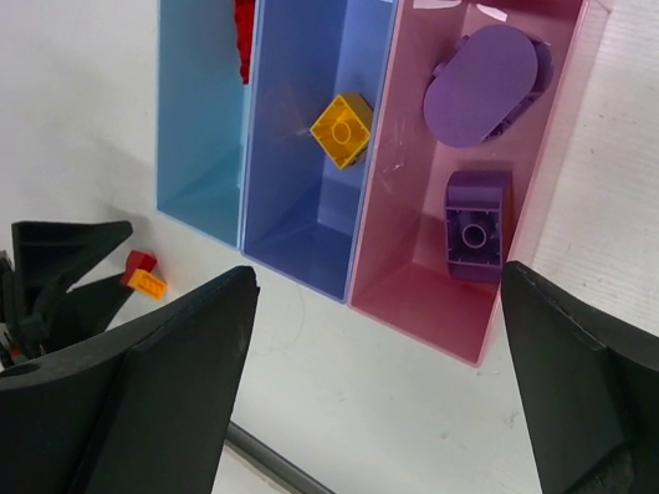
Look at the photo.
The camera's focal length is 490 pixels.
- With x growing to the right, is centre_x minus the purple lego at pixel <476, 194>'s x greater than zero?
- No
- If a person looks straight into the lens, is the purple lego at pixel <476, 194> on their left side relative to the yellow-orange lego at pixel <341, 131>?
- Yes
